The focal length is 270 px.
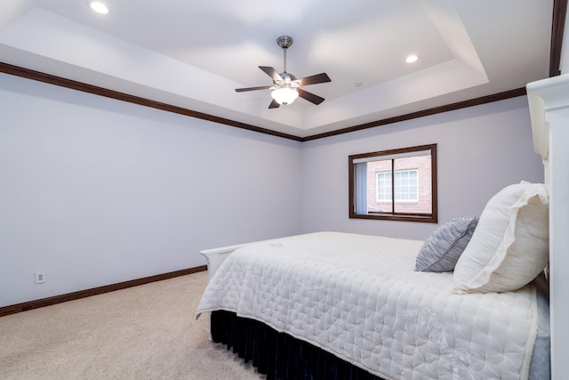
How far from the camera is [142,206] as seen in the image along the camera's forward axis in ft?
11.6

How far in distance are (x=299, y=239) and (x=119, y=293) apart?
7.48ft

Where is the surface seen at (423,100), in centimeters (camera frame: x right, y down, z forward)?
(185, -119, 358)

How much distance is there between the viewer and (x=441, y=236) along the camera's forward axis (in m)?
1.45

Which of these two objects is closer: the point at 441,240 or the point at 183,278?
the point at 441,240

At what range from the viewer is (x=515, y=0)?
1.80m

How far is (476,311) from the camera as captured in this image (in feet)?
3.23

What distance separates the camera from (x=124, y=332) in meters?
2.24

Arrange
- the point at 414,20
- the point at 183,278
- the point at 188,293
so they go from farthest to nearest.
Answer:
the point at 183,278 > the point at 188,293 > the point at 414,20

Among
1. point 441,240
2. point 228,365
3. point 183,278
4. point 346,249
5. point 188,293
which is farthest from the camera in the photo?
point 183,278

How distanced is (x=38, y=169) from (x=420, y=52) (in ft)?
14.4

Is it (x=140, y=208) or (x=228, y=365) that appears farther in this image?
(x=140, y=208)

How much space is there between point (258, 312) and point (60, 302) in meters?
2.54

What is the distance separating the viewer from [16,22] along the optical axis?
2.38 meters

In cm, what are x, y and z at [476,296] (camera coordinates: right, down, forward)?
(75, 42, 106)

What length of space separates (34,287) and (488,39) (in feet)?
16.0

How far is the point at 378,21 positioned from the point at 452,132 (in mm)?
2056

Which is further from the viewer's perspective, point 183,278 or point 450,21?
point 183,278

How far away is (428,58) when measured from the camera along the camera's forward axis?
3223mm

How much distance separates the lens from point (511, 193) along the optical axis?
1.10m

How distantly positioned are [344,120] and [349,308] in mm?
3647

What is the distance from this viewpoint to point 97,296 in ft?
10.0

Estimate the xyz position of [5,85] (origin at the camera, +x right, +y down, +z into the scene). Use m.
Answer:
(-2.78, -1.04, 2.69)
